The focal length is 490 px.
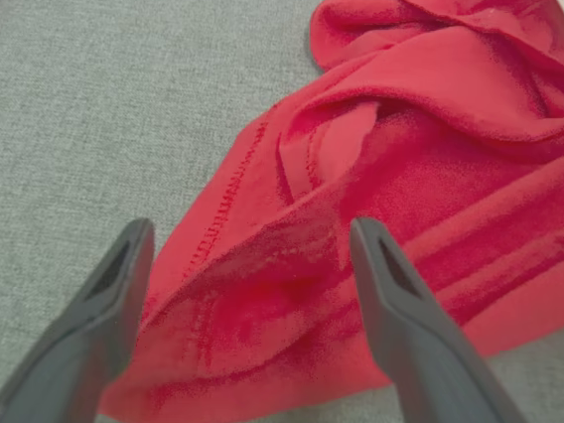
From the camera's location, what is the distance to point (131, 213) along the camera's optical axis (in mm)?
156

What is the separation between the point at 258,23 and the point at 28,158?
129mm

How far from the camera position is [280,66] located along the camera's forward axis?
21.4 cm

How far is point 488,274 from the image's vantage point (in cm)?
16.2

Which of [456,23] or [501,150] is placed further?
[456,23]

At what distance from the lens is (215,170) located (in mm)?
172

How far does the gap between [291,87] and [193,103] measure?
4.3 centimetres

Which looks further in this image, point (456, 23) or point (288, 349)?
point (456, 23)

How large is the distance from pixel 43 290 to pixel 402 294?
0.107 metres

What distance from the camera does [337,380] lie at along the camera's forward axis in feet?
0.449

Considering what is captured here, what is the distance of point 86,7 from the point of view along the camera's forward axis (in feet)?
0.734

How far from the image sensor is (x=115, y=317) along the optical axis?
8.0 cm

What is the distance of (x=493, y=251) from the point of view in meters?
0.168

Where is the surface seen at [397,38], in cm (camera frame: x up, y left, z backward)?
(7.3, -4.9, -20.7)

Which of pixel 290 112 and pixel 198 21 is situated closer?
pixel 290 112

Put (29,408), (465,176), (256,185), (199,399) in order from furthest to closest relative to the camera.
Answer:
1. (465,176)
2. (256,185)
3. (199,399)
4. (29,408)

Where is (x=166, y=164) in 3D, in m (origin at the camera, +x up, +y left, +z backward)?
(0.017, 0.042, -0.170)

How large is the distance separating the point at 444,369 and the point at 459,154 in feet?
0.402

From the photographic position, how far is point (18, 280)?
13.8 centimetres

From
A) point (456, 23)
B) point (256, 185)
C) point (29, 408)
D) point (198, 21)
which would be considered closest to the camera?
point (29, 408)

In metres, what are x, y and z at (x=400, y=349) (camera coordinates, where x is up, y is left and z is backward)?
(-0.023, -0.020, -0.081)

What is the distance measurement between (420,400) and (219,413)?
70 millimetres

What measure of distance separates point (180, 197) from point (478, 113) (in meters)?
0.107
